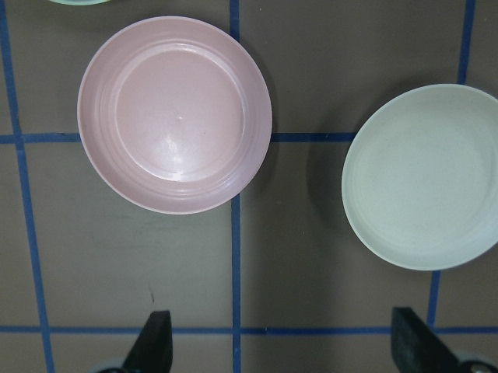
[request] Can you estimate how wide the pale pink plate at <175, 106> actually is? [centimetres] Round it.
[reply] 20 cm
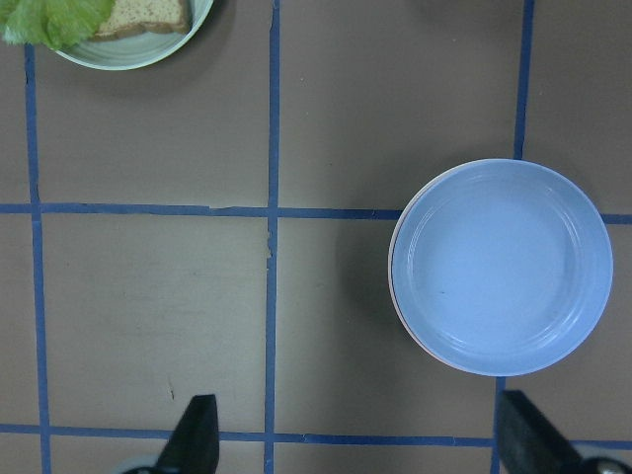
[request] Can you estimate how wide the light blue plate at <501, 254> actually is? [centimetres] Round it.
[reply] 21 cm
